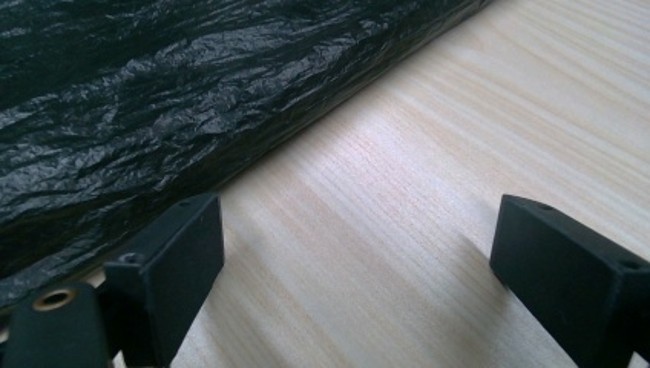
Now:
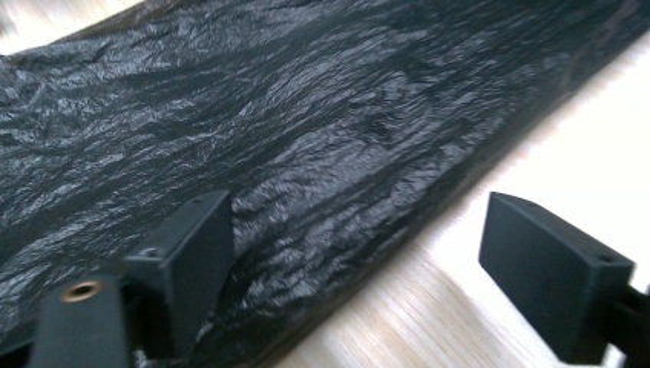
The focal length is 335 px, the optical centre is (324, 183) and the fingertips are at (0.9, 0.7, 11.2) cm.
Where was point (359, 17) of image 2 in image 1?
out of view
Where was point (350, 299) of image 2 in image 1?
[266, 160]
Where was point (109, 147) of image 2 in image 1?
[14, 22]
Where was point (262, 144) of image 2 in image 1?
[186, 23]
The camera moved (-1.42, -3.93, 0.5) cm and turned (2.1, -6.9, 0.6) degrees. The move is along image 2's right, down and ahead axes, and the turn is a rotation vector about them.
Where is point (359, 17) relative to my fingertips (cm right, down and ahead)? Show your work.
Same point in image 1: out of view, so can't triangulate
Depth by eye ≈ 18.5 cm
Right of the camera = (x - centre x) · depth / focal length = (359 - 324) · 18.5 / 335 = 1.9 cm
Down from the camera = (y - centre y) · depth / focal length = (17 - 183) · 18.5 / 335 = -9.2 cm
From the fingertips = (right, down, depth) - fingertips = (1.9, -9.2, 18.5) - (0.9, 0.7, 11.2) = (1.0, -9.9, 7.3) cm
Between the fingers? no
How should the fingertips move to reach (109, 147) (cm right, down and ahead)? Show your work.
Same point in image 1: (14, 22)
Lens distortion: small
Without the rotation = (14, 22) rotated by (-2.1, 6.9, -0.6) degrees = (84, 54)
Parallax in y = 54 - 147 = -93 px
Pixels from centre = 54 - 183 = -129 px
Depth = (focal length · move down - pixels from centre · move ahead) / parallax = (335 · (-3.93) - (-129) · 0.5) / (-93) = (-1316.55 - (-64.5)) / (-93) = -1252.05 / (-93) = 13.5 cm
Right of the camera = (x - centre x) · depth / focal length = (109 - 324) · 13.5 / 335 = -8.7 cm
Down from the camera = (y - centre y) · depth / focal length = (147 - 183) · 13.5 / 335 = -1.5 cm
From the fingertips = (right, down, depth) - fingertips = (-8.7, -1.5, 13.5) - (0.9, 0.7, 11.2) = (-9.6, -2.2, 2.3) cm
Between the fingers? no
